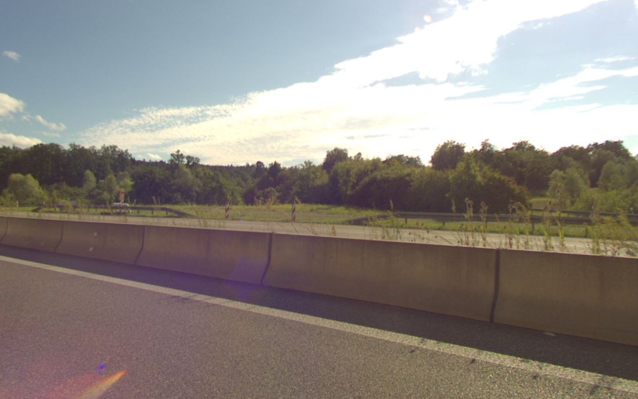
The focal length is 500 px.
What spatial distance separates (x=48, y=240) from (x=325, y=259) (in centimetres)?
869

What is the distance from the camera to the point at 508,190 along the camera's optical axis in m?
37.4

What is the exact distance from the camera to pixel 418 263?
664cm

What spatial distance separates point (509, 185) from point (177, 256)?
32.5 meters

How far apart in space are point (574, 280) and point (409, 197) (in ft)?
129

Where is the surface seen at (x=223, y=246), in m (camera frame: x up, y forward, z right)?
(-0.80, 8.70, -1.67)

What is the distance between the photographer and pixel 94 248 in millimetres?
11045

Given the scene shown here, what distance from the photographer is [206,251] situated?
8.94 metres

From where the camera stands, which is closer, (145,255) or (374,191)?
(145,255)

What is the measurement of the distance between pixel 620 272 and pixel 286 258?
4282 mm

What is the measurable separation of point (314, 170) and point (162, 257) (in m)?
60.8

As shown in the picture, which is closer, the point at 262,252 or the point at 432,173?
the point at 262,252

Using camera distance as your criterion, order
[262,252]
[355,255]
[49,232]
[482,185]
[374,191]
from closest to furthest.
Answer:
1. [355,255]
2. [262,252]
3. [49,232]
4. [482,185]
5. [374,191]

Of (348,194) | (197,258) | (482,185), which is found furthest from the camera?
(348,194)

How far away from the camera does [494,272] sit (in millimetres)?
6091

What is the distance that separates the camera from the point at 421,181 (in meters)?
41.5

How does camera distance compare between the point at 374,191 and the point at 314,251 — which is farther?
the point at 374,191

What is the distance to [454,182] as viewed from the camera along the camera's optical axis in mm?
37910

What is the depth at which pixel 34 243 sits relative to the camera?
42.1 ft

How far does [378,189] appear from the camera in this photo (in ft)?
157

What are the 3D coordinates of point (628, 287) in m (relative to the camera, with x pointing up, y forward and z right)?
(-0.85, 5.39, 3.06)

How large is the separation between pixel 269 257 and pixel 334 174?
51.6 m

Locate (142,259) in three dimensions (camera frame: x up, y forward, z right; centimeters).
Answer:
(-118, 983, -357)
